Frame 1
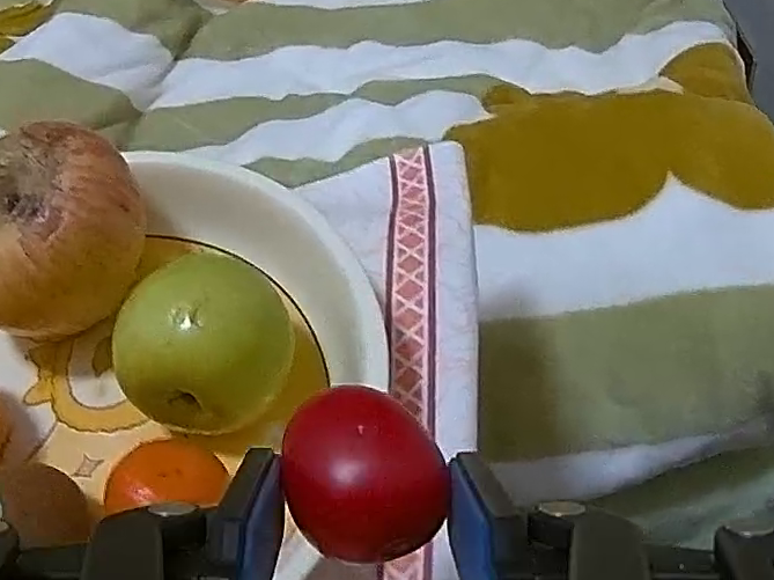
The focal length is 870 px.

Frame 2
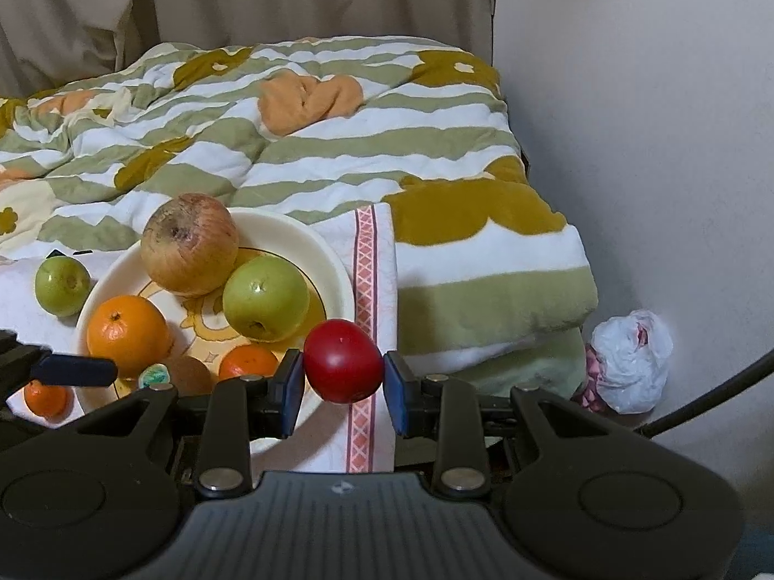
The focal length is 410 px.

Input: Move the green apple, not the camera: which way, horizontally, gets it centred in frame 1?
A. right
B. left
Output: A.
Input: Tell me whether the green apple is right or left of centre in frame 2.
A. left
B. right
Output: A.
